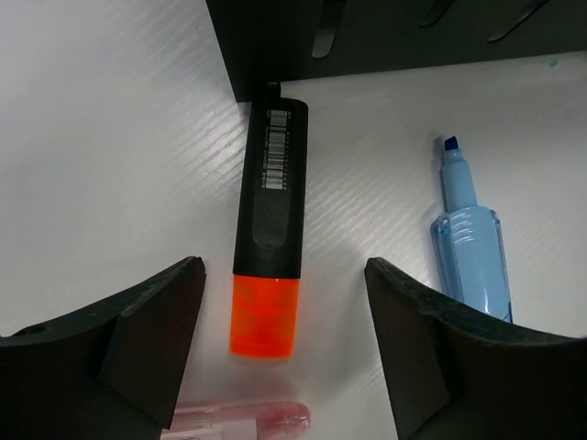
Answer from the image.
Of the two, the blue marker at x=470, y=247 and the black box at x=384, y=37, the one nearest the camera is the black box.
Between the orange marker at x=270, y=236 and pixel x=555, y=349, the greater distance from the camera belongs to the orange marker at x=270, y=236.
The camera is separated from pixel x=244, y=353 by 5.5 in.
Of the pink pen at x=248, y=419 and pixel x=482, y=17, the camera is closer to pixel x=482, y=17.
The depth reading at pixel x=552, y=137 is 6.4 in.
